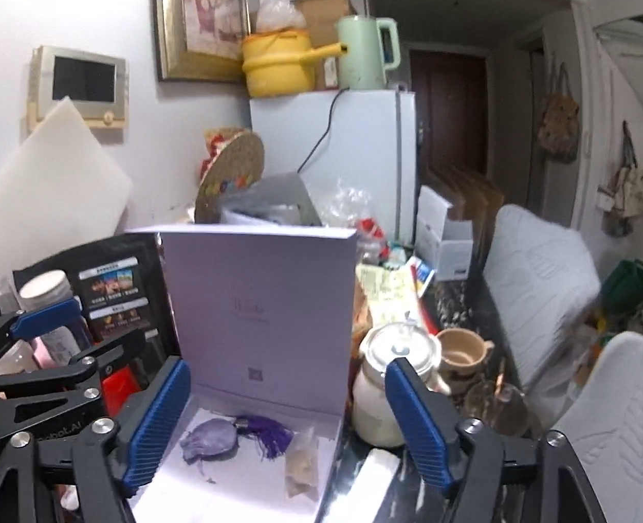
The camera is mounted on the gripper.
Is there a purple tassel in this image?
yes
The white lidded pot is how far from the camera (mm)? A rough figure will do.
326 mm
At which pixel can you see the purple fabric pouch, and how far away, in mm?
column 210, row 440, 331 mm
